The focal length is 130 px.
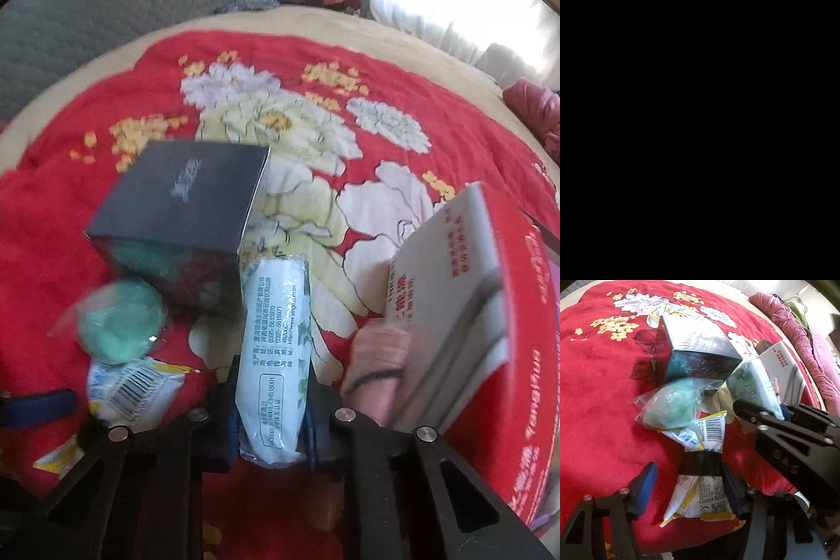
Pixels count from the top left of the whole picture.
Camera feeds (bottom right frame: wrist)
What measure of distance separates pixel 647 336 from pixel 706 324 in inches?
3.61

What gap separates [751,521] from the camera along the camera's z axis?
0.158ft

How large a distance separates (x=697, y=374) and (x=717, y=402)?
5.9cm

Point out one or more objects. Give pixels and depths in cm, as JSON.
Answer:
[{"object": "red quilt", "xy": [582, 409], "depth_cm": 9.4}, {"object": "banded wrapper", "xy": [703, 474], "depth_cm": 9.4}]

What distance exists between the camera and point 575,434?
0.275 feet

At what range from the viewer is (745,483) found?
82mm

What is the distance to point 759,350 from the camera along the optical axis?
0.267 metres

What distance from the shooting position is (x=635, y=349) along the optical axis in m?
0.144

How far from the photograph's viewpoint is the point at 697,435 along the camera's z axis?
0.358ft

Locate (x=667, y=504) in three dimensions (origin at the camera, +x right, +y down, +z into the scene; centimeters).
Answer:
(-2.9, 7.8, 10.2)

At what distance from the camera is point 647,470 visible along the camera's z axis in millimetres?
91

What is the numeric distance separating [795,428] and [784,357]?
132 mm

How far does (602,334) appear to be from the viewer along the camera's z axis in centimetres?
12.5

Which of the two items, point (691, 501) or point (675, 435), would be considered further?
point (675, 435)

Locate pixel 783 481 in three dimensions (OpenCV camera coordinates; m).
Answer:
(0.159, 0.109, 0.190)

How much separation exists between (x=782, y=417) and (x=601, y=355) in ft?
0.722

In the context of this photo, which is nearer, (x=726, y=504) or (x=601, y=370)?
(x=726, y=504)
